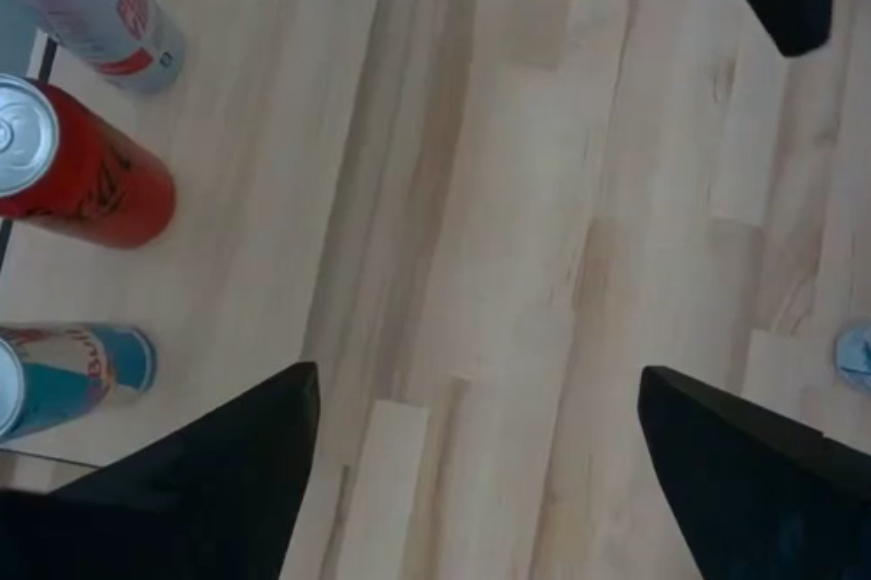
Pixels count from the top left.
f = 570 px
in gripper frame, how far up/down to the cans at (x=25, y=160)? up 0.029 meters
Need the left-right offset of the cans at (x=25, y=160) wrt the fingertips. left 0.191 meters
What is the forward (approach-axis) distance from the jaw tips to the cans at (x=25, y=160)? around 0.151 meters
